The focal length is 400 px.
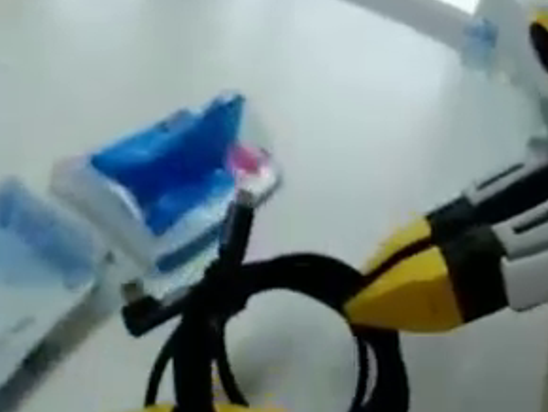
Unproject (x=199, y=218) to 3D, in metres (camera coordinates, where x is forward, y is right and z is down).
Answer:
(0.228, -0.043, 0.007)

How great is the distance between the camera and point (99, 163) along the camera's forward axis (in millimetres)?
188

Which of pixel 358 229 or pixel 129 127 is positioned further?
pixel 129 127

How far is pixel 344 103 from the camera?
1.547 ft

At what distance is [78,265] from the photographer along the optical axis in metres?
0.16

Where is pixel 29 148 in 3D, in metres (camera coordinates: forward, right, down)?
(0.249, -0.174, -0.045)

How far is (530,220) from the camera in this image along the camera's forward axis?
127 millimetres

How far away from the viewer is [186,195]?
23.8cm

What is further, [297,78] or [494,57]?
[494,57]

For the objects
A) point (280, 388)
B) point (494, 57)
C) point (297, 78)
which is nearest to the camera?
point (280, 388)

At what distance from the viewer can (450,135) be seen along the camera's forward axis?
507 mm

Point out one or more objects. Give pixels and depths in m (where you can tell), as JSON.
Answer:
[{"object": "blue-and-pink packet", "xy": [165, 171], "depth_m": 0.227}, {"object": "black coiled cable", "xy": [297, 360]}]

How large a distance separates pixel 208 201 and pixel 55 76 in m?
0.25

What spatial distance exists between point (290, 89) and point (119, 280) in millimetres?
335

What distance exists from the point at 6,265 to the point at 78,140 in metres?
0.14

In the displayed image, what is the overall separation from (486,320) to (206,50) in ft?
1.50

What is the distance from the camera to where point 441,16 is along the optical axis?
73.60 inches

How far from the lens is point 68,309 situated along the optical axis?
148 millimetres
